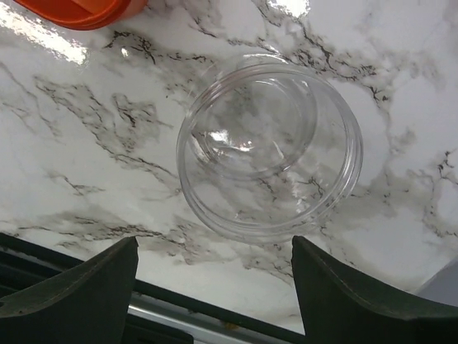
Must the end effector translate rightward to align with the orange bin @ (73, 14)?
no
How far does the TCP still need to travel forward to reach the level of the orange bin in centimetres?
3.9 cm
